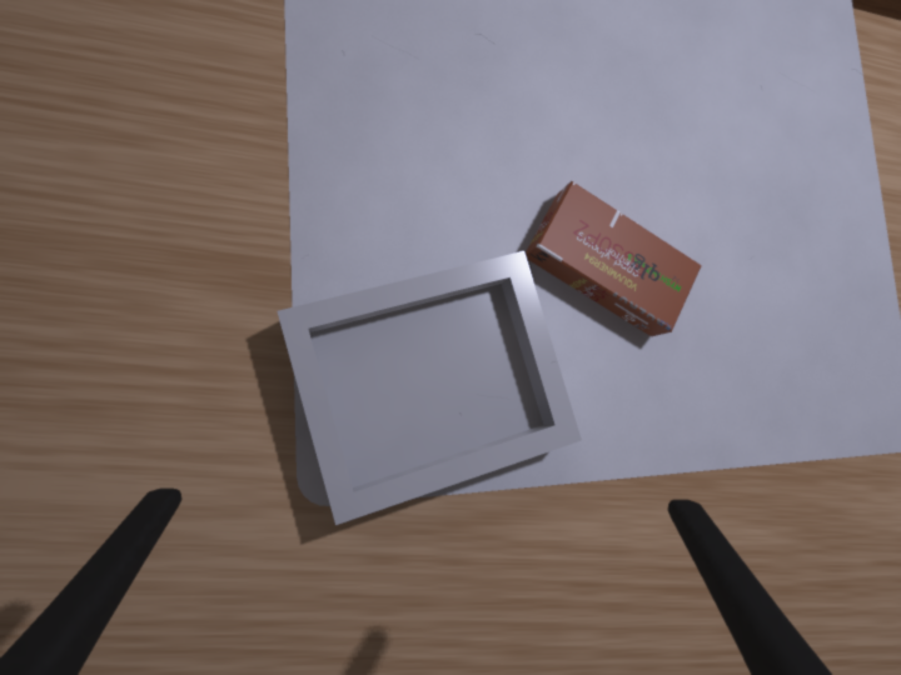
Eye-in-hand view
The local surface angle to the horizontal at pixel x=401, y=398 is 0 deg.
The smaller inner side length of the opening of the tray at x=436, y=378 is 6 cm.
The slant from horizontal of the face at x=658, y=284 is 0 deg.
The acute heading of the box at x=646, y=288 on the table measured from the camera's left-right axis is 29 deg.
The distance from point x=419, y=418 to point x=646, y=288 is 11 cm.
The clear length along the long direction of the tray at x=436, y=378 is 8 cm.
